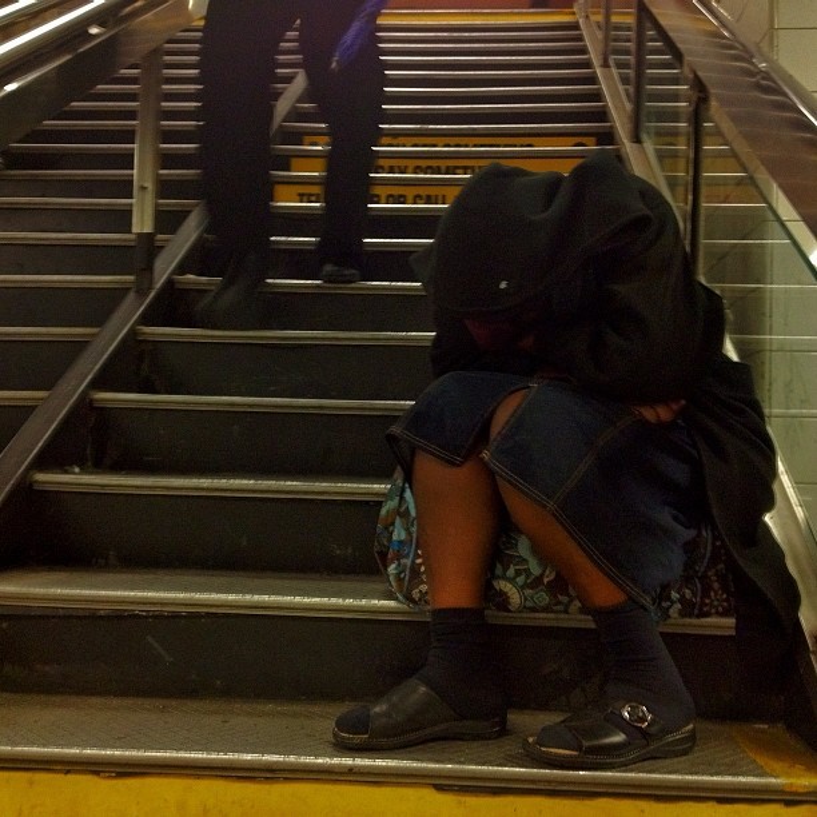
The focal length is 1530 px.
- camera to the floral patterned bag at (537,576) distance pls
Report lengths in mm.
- about 2175 millimetres
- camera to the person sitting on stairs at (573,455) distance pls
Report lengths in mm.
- about 2046 millimetres
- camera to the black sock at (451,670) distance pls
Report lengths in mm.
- about 2084 millimetres
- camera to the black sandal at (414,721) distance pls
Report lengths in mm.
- about 2050 millimetres
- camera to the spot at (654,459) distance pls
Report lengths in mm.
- about 2117 millimetres
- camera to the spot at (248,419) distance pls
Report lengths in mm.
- about 2761 millimetres
